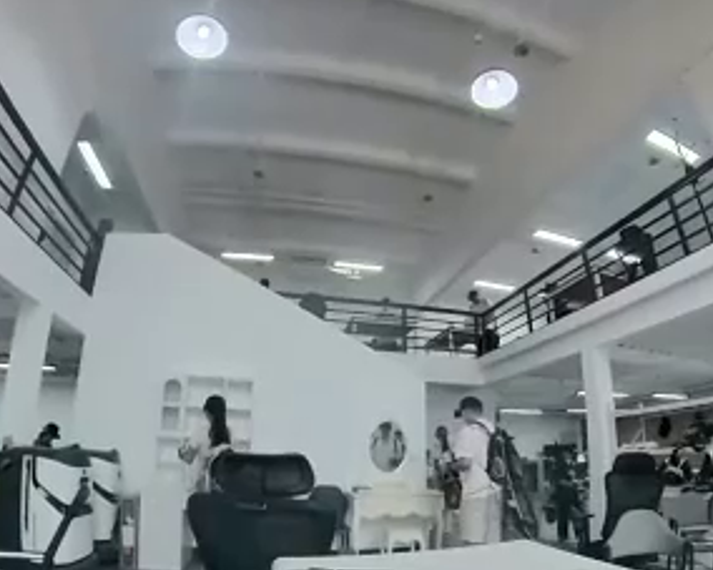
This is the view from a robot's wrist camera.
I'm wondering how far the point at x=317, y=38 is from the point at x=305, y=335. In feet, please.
13.9 ft
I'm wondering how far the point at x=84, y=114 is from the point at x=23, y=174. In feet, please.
5.2 ft
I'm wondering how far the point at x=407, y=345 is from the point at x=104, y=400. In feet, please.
17.2 ft
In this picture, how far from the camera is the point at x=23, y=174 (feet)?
9.3 ft
